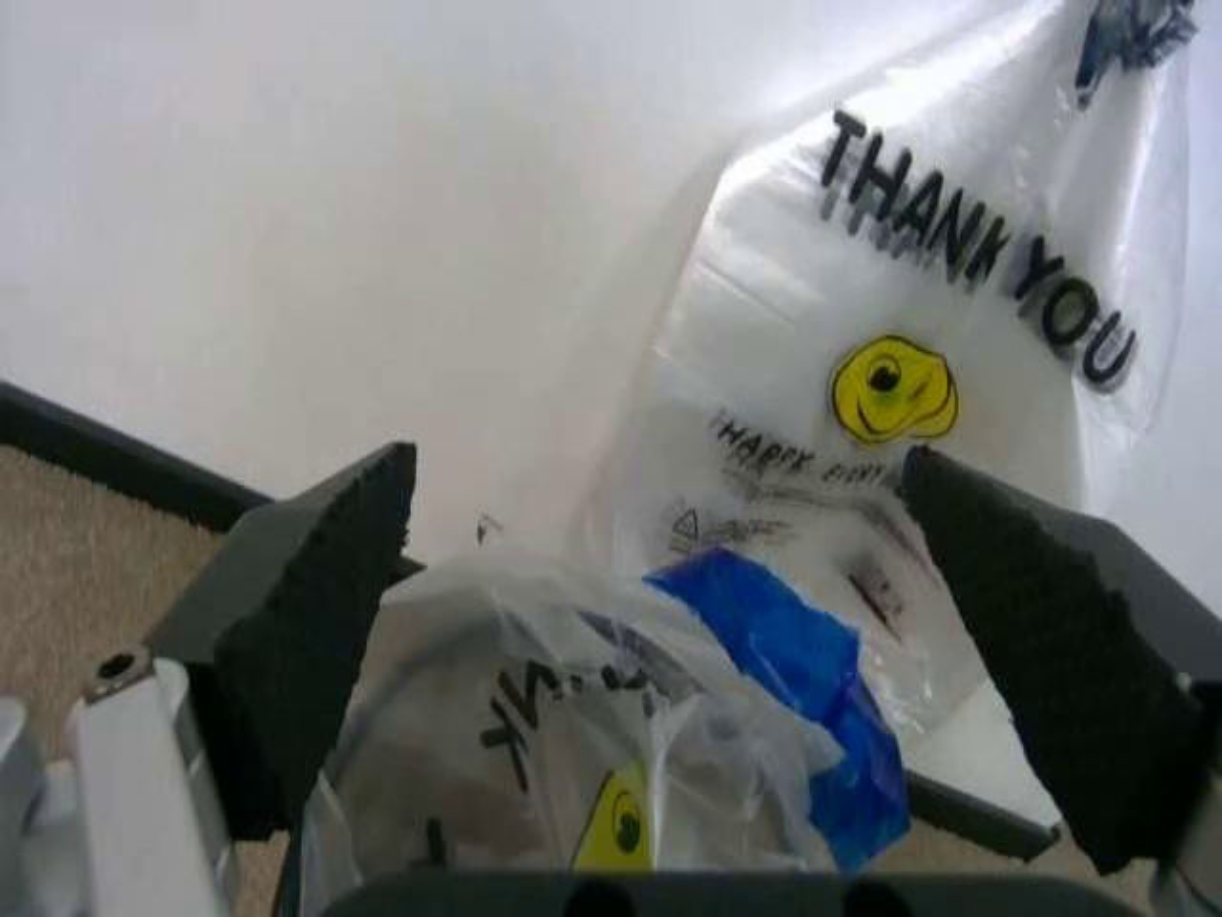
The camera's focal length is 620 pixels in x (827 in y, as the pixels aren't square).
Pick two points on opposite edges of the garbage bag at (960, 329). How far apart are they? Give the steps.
Real size ≈ 27.5 cm
Opposite edges: (713, 197), (1144, 427)
Apparent size = √((1144 − 713)² + (427 − 197)²) = 489 px
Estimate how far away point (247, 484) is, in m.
0.49
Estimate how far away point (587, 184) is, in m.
0.37
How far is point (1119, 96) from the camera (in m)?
0.31
